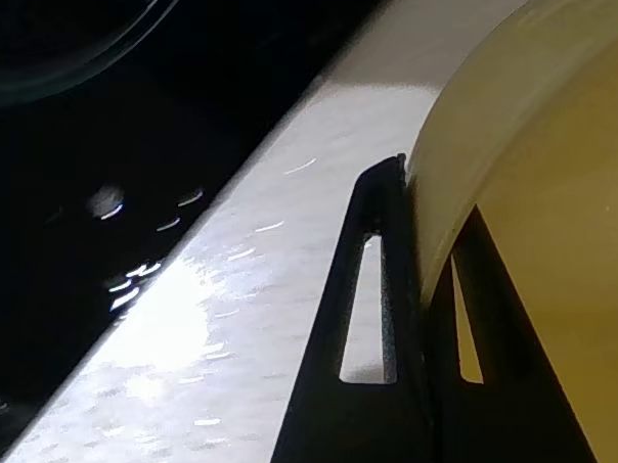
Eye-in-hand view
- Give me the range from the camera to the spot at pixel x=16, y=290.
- roughly 28.9 centimetres
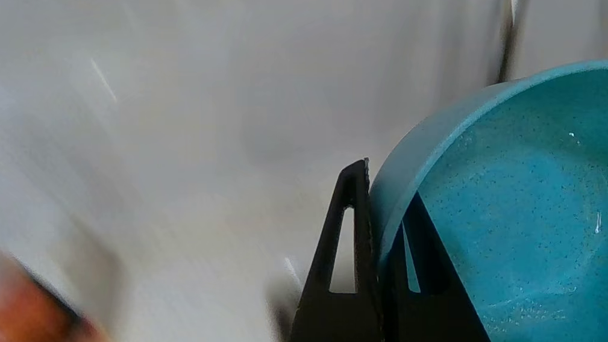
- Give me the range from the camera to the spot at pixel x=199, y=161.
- roughly 43.0 centimetres
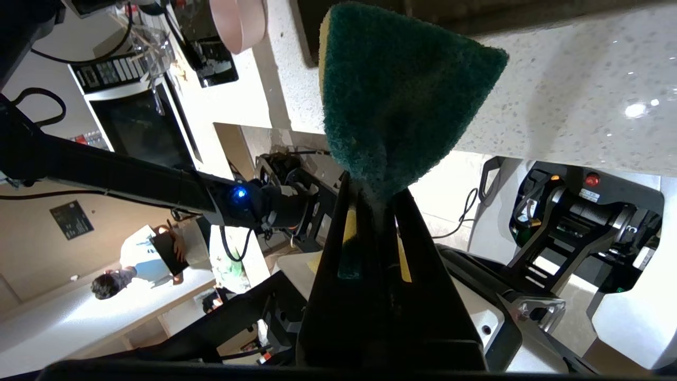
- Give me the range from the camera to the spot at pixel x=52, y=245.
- roughly 272.9 centimetres
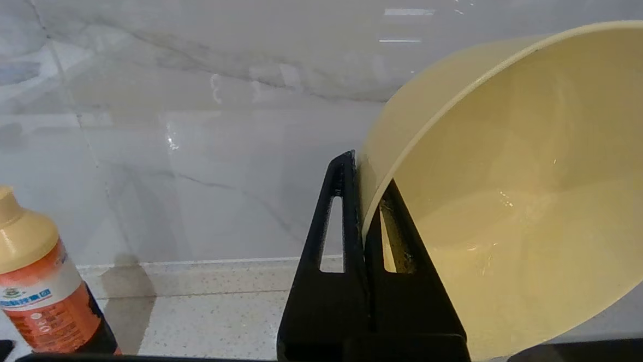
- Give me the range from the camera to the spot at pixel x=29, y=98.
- roughly 36.2 centimetres
